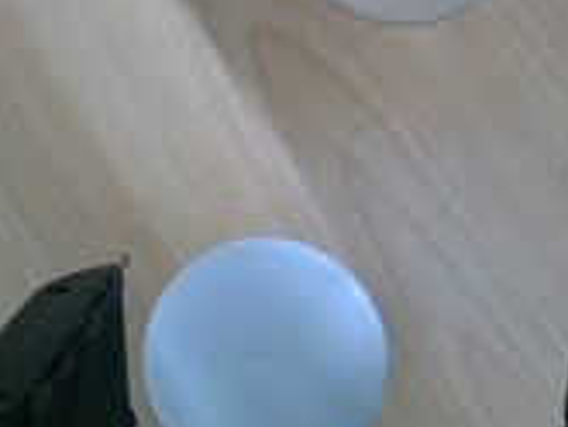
Q1. Depth reading at the surface at column 359, row 187 (inches)? Return JSON.
A1. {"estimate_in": 6.9}

Q2. From the camera, how far is the surface at column 459, row 118 (inches)? Return JSON.
A2. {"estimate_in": 6.9}

Q3. Report the depth value at the surface at column 411, row 122. Give it in inches. Return JSON.
A3. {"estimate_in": 6.9}

Q4. What is the direct line distance between the surface at column 94, row 18 and the surface at column 459, row 118 (inches)? Return JSON.
A4. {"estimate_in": 3.5}

Q5. Say how far the surface at column 359, row 187 is from the surface at column 363, row 60. Give it in inches. Return JSON.
A5. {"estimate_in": 1.2}

Q6. Let me know the depth of the surface at column 390, row 215. Give it in inches. Return JSON.
A6. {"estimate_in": 6.8}

Q7. Is the surface at column 363, row 60 out past 16 inches from the camera? Return JSON.
A7. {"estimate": false}

